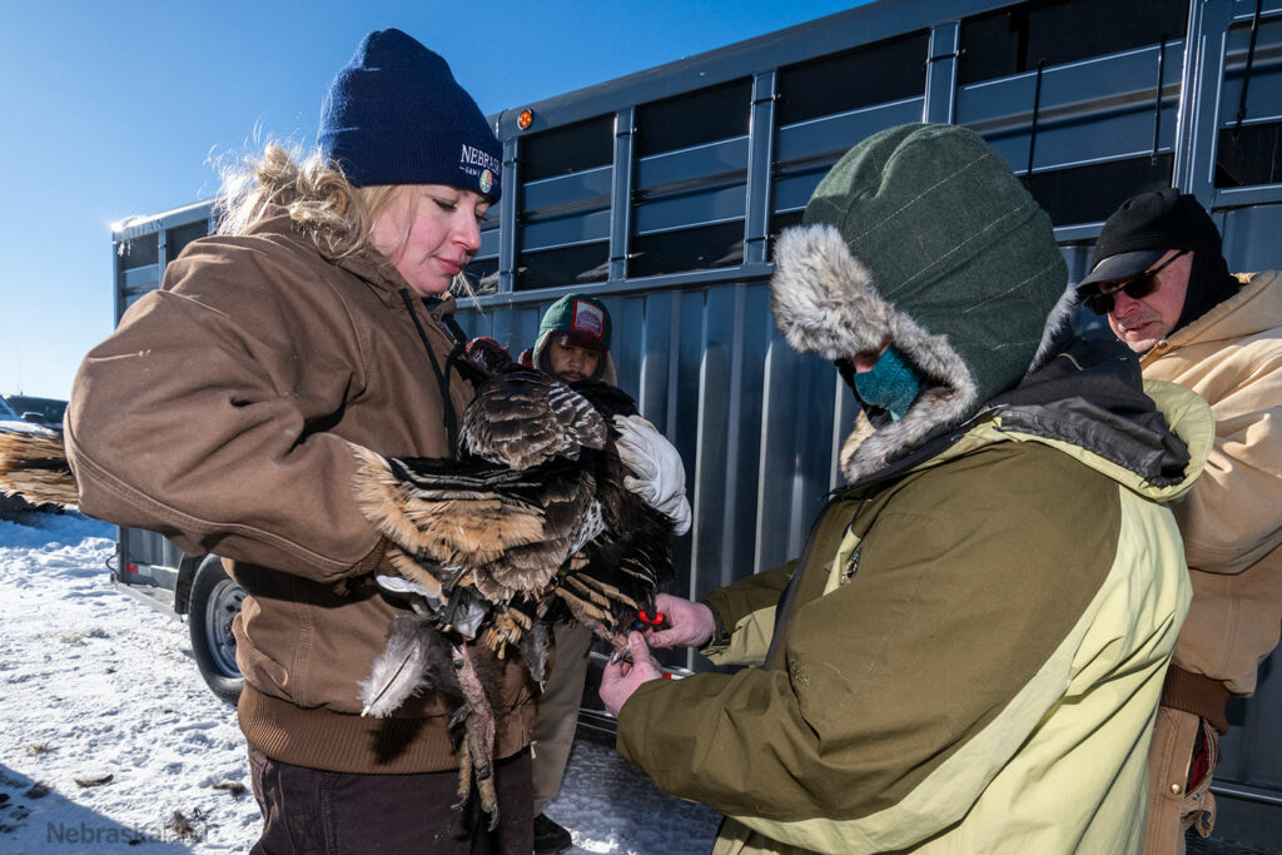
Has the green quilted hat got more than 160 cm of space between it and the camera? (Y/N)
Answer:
N
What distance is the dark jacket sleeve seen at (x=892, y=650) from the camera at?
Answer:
Around 68.5 cm
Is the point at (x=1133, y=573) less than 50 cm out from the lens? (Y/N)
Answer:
N
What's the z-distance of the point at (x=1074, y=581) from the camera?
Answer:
Around 67.9 cm
